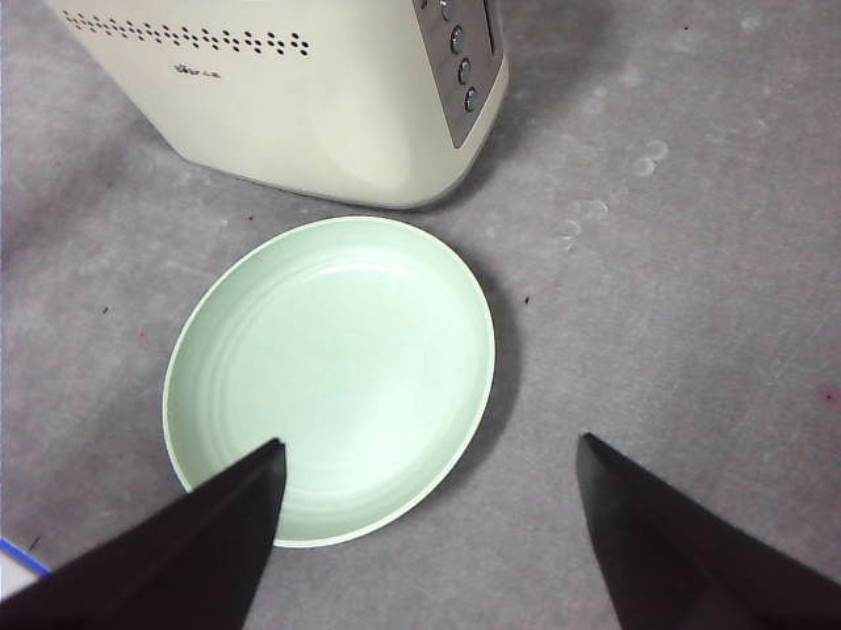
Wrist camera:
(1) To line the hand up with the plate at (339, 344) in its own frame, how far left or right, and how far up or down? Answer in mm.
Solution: Left by 57 mm; down by 79 mm
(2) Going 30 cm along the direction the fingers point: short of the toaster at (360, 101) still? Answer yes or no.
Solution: No
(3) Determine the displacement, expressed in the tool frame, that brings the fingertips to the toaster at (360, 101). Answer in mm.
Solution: Left by 37 mm; up by 63 mm; forward by 220 mm
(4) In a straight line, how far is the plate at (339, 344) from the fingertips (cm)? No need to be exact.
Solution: 25 cm
